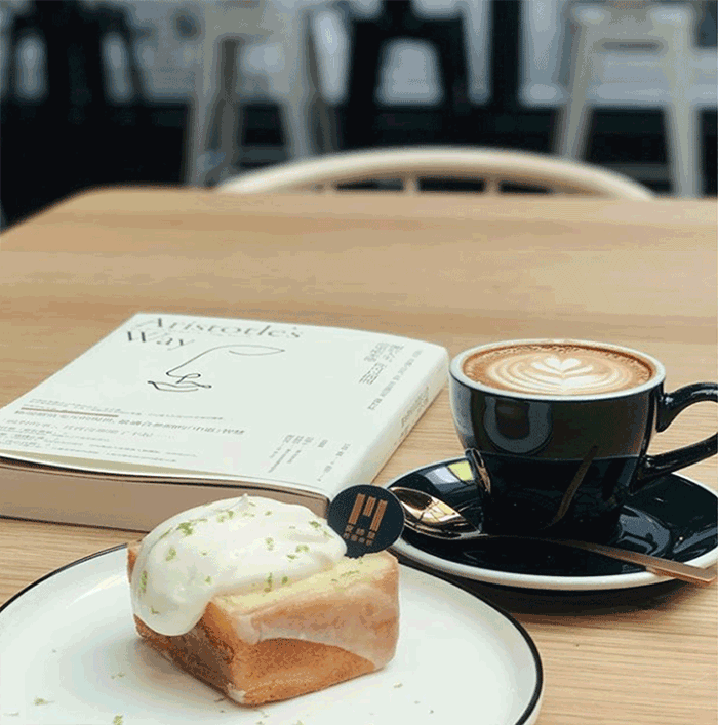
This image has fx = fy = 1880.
Input: To grasp the pastry, what opening width is needed? Tell me briefly.
Output: The pastry has a width of 7 centimeters.
Input: What's the actual width across the coffee cup near x=564, y=432? Answer in a sentence.
Output: A gripper closing on the coffee cup near x=564, y=432 needs an opening of about 11 centimeters.
Input: How long do you think the whipped cream is? Tell me briefly.
Output: Tip to tip, the whipped cream measures about 7 centimeters.
Input: What's the straight distance from the bread near x=289, y=632 over to the chair near x=436, y=168? Answer in a sentence.
Output: distance from the bread near x=289, y=632 to the chair near x=436, y=168 is roughly 108 centimeters
Input: Of the pastry and the chair near x=436, y=168, which is a longer way from the camera? Answer in a sentence.
Output: Given the pastry and the chair near x=436, y=168, the farther one from the lens is the chair.
Input: Which one's further back, the bread or the gold spoon? Answer in a sentence.
Output: Checking the bread against the gold spoon, the farther from the camera turns out to be the gold spoon.
Input: What's the range from the camera to the coffee cup near x=564, y=432? Answer in a sentence.
Output: From the look of it, the coffee cup near x=564, y=432 is 76 centimeters from the camera.
